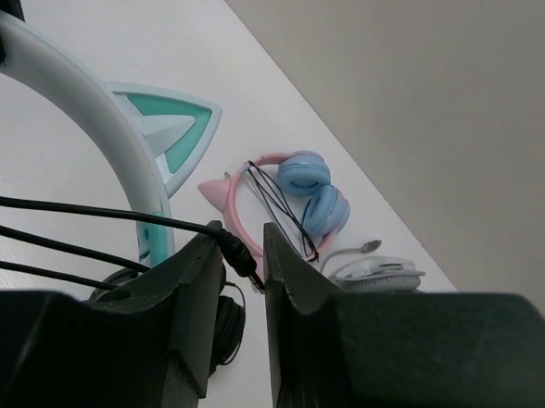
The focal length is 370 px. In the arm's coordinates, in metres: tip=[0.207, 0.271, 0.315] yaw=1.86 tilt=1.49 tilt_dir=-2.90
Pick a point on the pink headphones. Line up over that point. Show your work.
Pink headphones: pixel (302, 171)
Where the gripper would land: (109, 351)
Offset right in the image ≈ 0.214 m
Offset up in the image ≈ 0.265 m
Image right, in the arm's axes = (cos(yaw), sin(yaw)) = (cos(1.86), sin(1.86)) = (-0.285, 0.958)
Image up, in the arm's axes = (-sin(yaw), cos(yaw)) = (-0.958, -0.285)
Move = offset right × image right + offset up × image up = 0.214 × (-0.285, 0.958) + 0.265 × (-0.958, -0.285) = (-0.315, 0.129) m
New position = tip + move = (0.207, 0.271) + (-0.315, 0.129) = (-0.108, 0.400) m
Length of the move = √((-0.315)² + 0.129²) = 0.340 m
Lined up already (within 0.02 m)? 0.340 ≥ 0.02, so no
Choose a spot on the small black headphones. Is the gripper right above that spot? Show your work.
Small black headphones: pixel (231, 317)
Where the gripper would land: (109, 351)
Offset right in the image ≈ 0.106 m
Offset up in the image ≈ 0.033 m
Image right, in the arm's axes = (cos(yaw), sin(yaw)) = (cos(1.86), sin(1.86)) = (-0.285, 0.958)
Image up, in the arm's axes = (-sin(yaw), cos(yaw)) = (-0.958, -0.285)
Move = offset right × image right + offset up × image up = 0.106 × (-0.285, 0.958) + 0.033 × (-0.958, -0.285) = (-0.062, 0.092) m
New position = tip + move = (0.207, 0.271) + (-0.062, 0.092) = (0.145, 0.363) m
Length of the move = √((-0.062)² + 0.092²) = 0.111 m
Lined up (within 0.02 m)? 0.111 ≥ 0.02, so no
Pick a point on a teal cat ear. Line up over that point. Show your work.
Teal cat ear: pixel (177, 121)
Where the gripper would land: (109, 351)
Offset right in the image ≈ -0.035 m (as if seen from straight overhead; perspective puts the point's pixel right of the landing spot)
Offset up in the image ≈ 0.037 m
Image right, in the arm's axes = (cos(yaw), sin(yaw)) = (cos(1.86), sin(1.86)) = (-0.285, 0.958)
Image up, in the arm's axes = (-sin(yaw), cos(yaw)) = (-0.958, -0.285)
Move = offset right × image right + offset up × image up = -0.035 × (-0.285, 0.958) + 0.037 × (-0.958, -0.285) = (-0.025, -0.044) m
New position = tip + move = (0.207, 0.271) + (-0.025, -0.044) = (0.182, 0.227) m
Length of the move = √((-0.025)² + (-0.044)²) = 0.051 m
Lined up already (within 0.02 m)? 0.051 ≥ 0.02, so no
